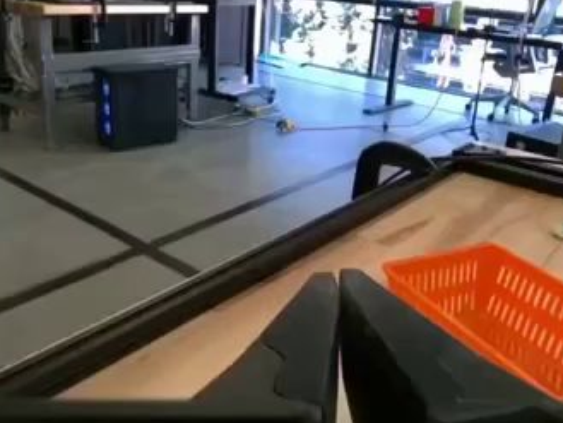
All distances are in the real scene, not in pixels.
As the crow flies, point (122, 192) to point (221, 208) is 0.5 metres.
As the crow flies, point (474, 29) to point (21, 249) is 3.3 metres.
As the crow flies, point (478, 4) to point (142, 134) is 2.6 metres.
